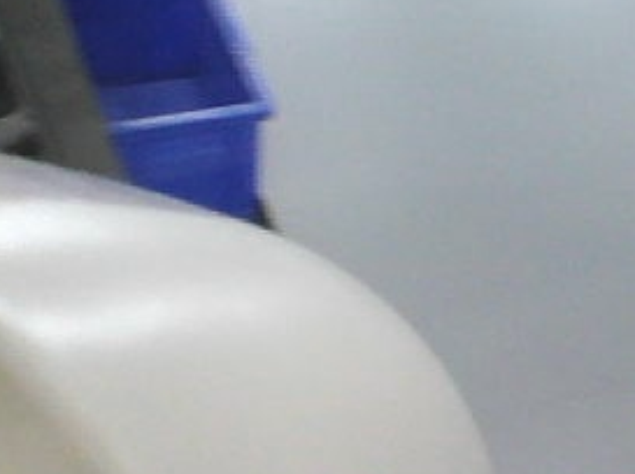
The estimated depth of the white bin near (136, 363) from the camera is 8.7 cm.
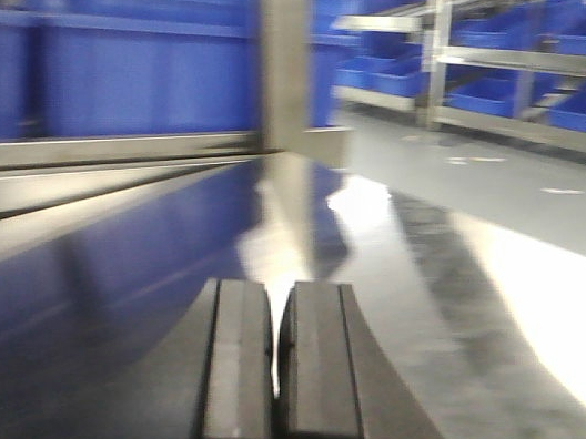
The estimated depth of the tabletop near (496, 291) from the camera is 42.4 cm.
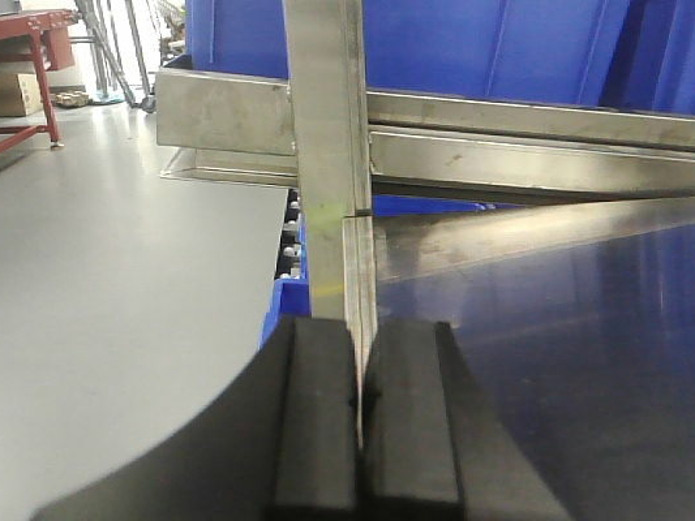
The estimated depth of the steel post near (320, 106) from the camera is 52.8 cm.
